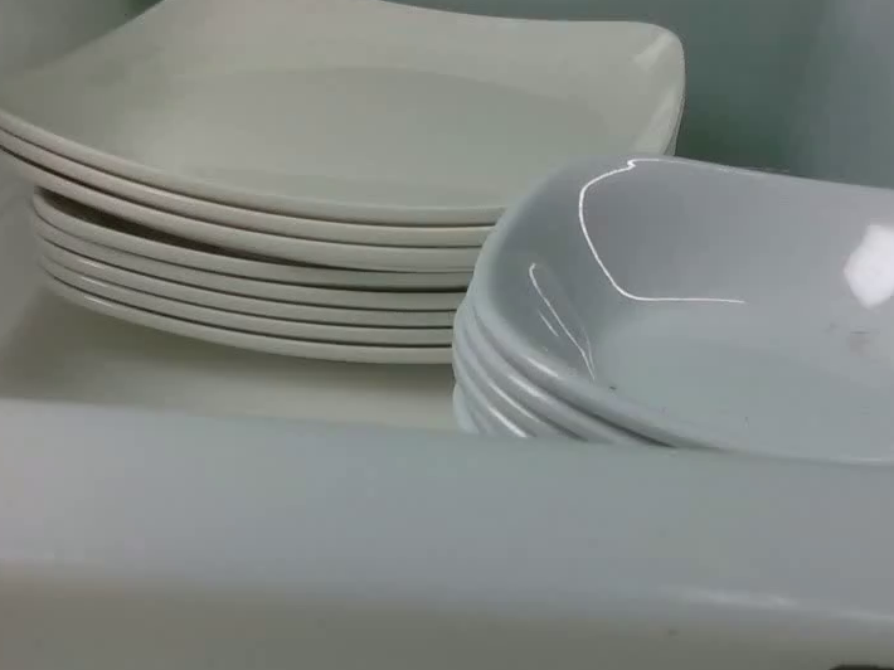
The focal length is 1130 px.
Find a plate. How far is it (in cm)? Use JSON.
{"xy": [346, 108], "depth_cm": 43.8}
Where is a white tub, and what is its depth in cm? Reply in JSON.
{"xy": [111, 644], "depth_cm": 12.7}
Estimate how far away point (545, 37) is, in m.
0.50
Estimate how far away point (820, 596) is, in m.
0.12
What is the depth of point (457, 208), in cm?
36.0
